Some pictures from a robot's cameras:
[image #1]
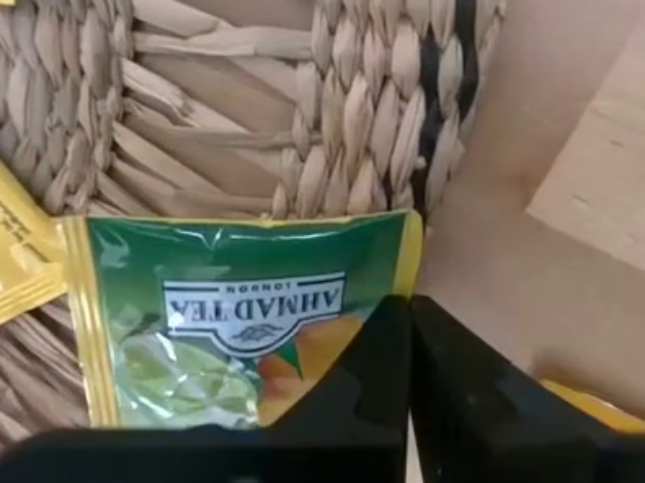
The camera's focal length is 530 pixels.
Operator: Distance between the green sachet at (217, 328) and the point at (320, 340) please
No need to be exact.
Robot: 0.02m.
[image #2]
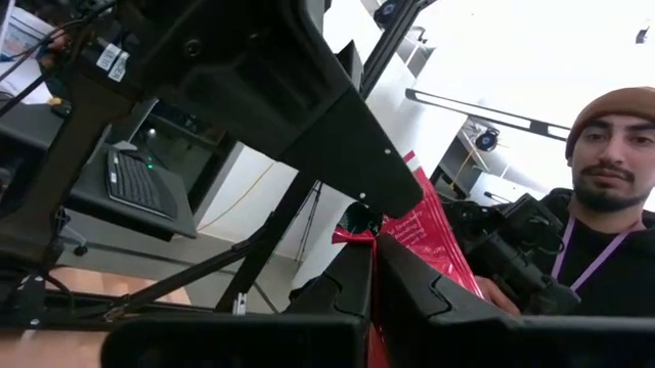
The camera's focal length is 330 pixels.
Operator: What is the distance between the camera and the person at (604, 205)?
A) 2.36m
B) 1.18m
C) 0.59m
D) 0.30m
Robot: C
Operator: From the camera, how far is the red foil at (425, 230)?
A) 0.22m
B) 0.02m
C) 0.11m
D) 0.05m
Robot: C
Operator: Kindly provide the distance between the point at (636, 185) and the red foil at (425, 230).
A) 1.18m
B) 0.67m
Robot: B
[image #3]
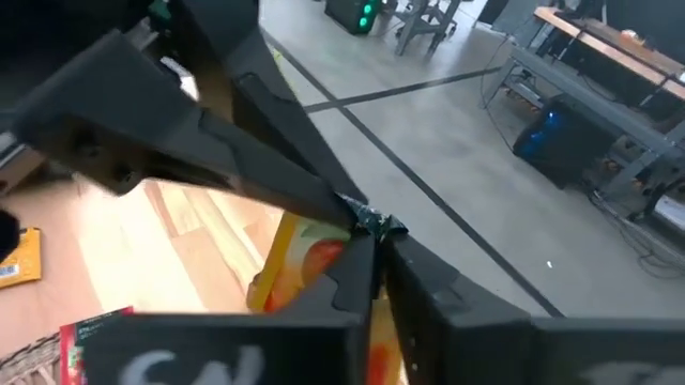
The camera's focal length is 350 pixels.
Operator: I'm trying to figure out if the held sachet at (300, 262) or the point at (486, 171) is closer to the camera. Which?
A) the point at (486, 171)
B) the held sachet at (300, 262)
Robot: B
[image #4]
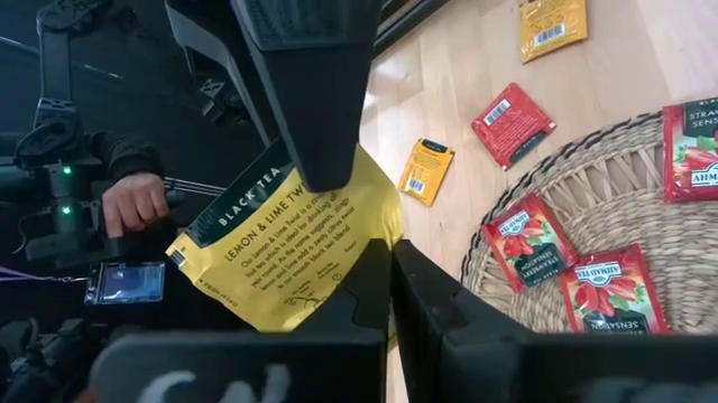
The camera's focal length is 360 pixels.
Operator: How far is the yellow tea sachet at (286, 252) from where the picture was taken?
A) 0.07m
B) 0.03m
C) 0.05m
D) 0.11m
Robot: D
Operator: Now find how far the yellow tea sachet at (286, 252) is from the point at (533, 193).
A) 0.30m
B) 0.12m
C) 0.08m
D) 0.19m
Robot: A
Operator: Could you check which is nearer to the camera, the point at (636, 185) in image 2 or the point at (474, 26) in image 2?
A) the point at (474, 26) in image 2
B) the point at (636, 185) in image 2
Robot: B
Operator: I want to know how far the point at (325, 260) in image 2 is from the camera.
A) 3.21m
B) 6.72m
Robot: A
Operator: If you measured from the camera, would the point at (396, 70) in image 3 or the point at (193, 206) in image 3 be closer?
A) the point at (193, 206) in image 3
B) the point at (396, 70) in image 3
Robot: A
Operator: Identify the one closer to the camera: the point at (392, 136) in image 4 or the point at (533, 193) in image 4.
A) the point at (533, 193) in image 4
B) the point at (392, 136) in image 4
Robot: A
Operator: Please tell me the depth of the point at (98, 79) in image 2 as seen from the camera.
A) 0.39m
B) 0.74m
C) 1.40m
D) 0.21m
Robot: A
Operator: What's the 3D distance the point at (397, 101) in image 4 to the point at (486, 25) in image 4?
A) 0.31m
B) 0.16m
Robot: B
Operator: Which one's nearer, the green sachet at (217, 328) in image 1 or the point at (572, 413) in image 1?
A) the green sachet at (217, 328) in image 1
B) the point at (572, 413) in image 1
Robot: B
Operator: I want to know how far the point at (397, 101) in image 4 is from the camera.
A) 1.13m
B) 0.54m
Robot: B
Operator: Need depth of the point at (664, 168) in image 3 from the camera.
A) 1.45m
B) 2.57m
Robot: B
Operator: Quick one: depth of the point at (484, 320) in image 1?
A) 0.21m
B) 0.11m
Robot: B
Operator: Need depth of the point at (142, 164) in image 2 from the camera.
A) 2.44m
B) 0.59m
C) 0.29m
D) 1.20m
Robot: D
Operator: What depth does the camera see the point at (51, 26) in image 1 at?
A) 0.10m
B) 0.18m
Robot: A
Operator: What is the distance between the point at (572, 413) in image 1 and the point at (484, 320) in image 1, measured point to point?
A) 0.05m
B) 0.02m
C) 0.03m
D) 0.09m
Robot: A
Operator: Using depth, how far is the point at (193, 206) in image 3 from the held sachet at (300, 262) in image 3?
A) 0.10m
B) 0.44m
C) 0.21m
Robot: B
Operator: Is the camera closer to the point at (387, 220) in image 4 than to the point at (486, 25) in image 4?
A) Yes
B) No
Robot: A
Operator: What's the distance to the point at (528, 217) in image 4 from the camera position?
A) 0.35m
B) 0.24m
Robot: A
